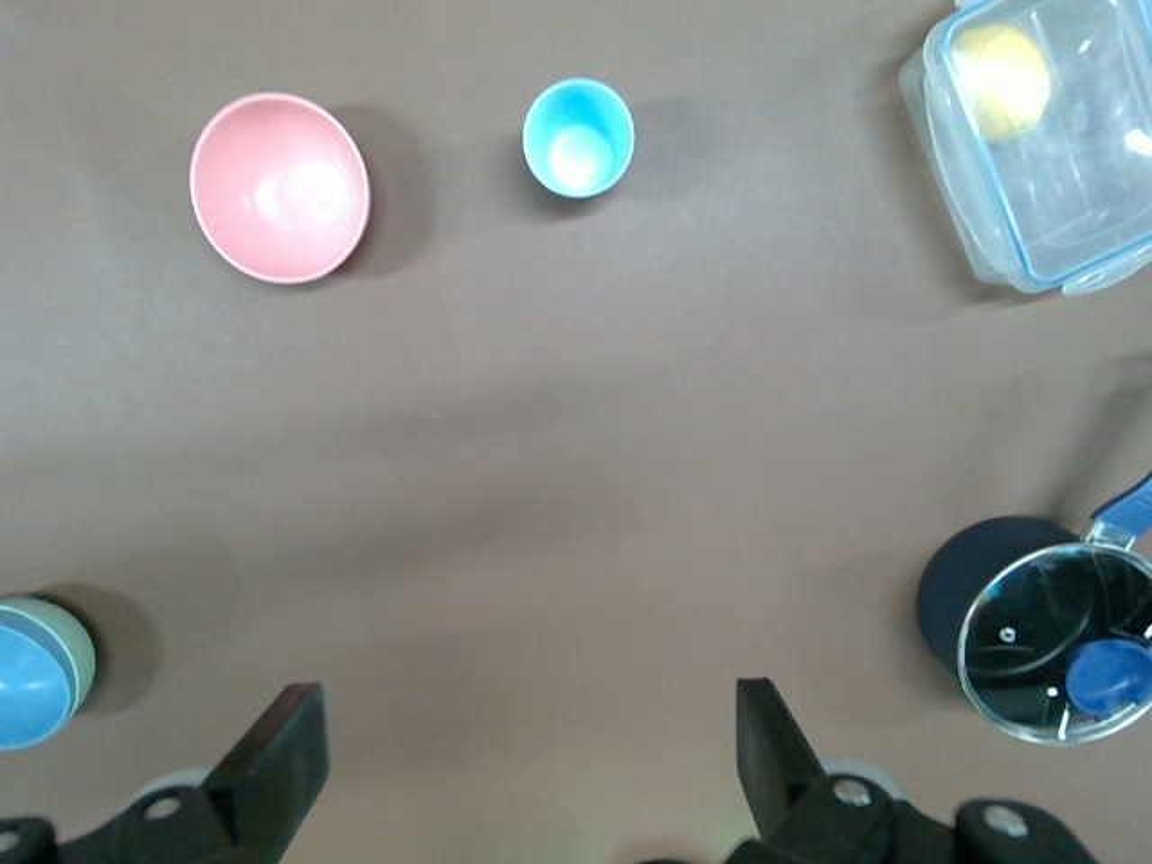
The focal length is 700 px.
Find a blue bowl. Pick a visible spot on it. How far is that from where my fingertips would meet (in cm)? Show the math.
Where the fingertips would meet: at (534, 688), depth: about 16.4 cm
Blue bowl: at (578, 125), depth: about 53.6 cm
Forward = object depth - fingertip depth = 53.6 - 16.4 = 37.2 cm
Right of the fingertips: about 0.9 cm
Down from the fingertips: about -29.9 cm
Straight-line distance = sqrt(forward^2 + right^2 + down^2) = sqrt(37.2^2 + 0.9^2 + (-29.9)^2) = 47.7 cm
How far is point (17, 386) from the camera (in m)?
0.608
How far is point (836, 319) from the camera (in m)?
0.570
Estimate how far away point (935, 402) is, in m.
0.582
